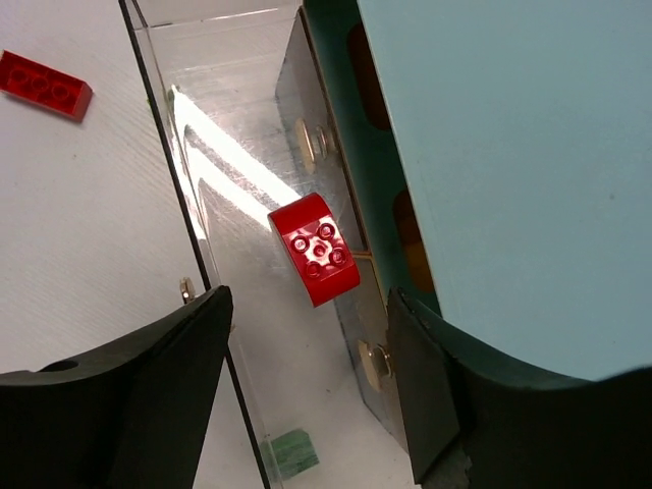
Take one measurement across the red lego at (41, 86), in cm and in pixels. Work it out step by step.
Actual size: about 3.2 cm
Endpoints: (35, 103), (49, 68)
Size in pixels = sqrt((49 - 35)^2 + (103 - 68)^2) = 38 px
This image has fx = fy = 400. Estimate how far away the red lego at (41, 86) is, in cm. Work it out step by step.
Distance = focal length * actual size / size in pixels = 400 * 3.2 / 38 = 33.7 cm
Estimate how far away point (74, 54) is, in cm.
35.5
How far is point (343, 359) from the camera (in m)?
0.417
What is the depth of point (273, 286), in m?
0.400
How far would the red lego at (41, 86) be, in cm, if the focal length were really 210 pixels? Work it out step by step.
Distance = focal length * actual size / size in pixels = 210 * 3.2 / 38 = 17.7 cm
